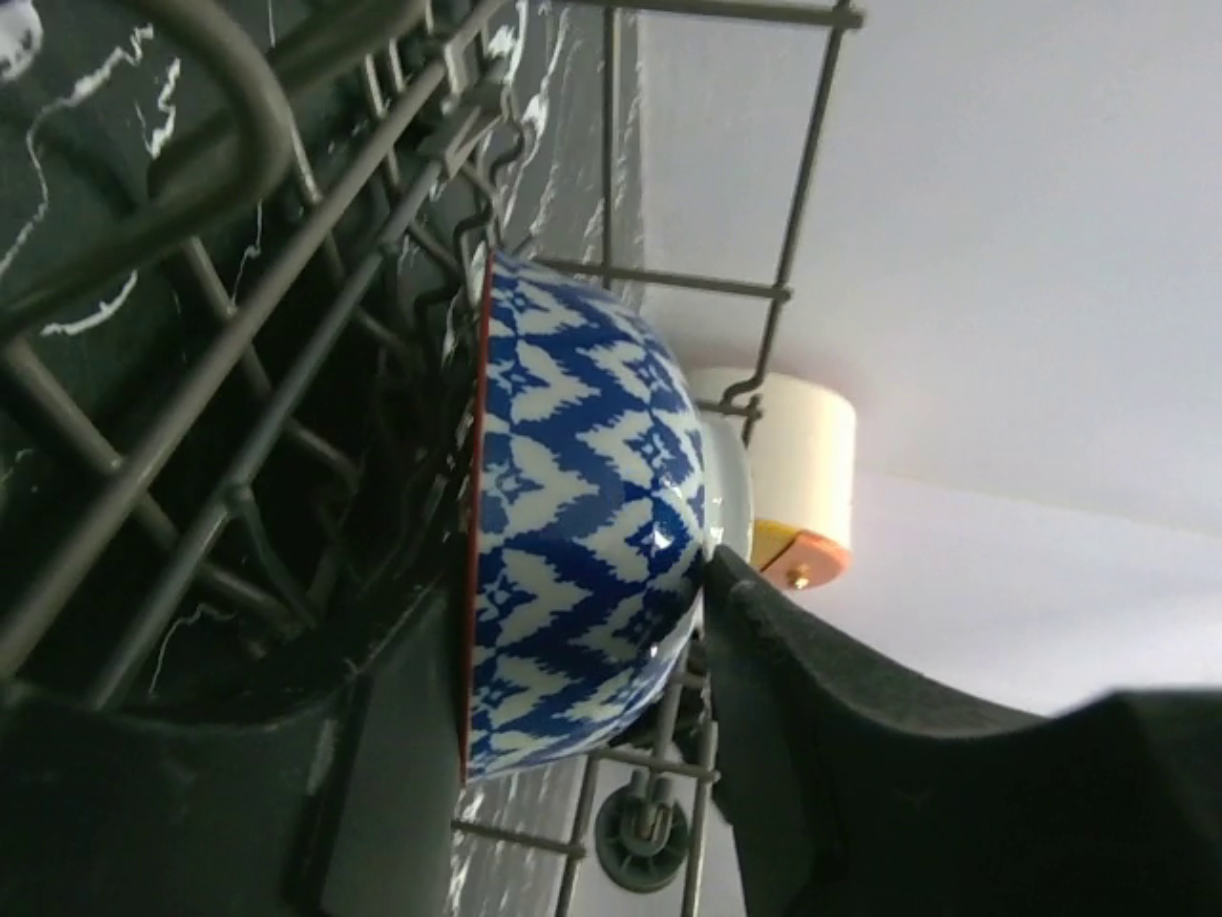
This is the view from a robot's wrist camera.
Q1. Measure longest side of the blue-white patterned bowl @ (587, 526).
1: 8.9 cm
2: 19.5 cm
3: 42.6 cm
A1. 1

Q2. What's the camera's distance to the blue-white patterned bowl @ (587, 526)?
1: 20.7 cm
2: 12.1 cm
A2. 2

